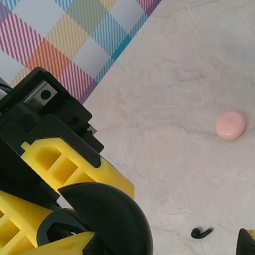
Getting the fingertips onto the lid @ 112,228 requires moving 1.9 centimetres left, 0.9 centimetres up and 0.2 centimetres back.
Looking down the gripper's axis, the fingertips are behind the pink puck @ 230,125 by 32.2 centimetres.
To line up with the pink puck @ 230,125, the gripper must shift right.
